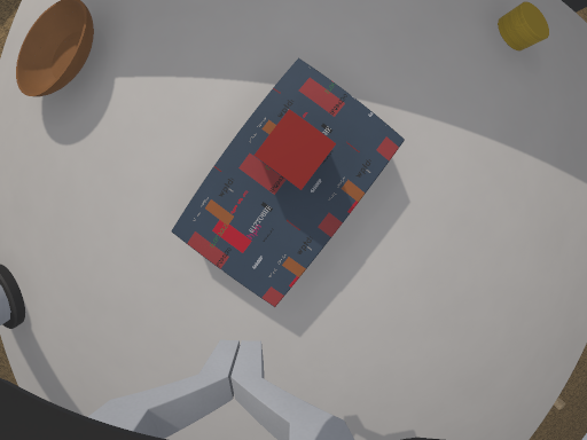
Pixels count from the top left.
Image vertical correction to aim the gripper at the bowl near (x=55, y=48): Up.
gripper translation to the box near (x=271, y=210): 0.001 meters to the right, 0.030 meters up, 0.111 meters forward.
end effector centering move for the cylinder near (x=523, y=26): 0.240 meters to the right, 0.213 meters up.
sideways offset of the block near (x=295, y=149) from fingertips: 0.017 meters to the right.
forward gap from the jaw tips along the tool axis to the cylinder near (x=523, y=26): 0.121 meters.
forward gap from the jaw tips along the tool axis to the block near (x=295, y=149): 0.080 meters.
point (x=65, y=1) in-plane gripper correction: 0.208 meters to the left, 0.241 meters up.
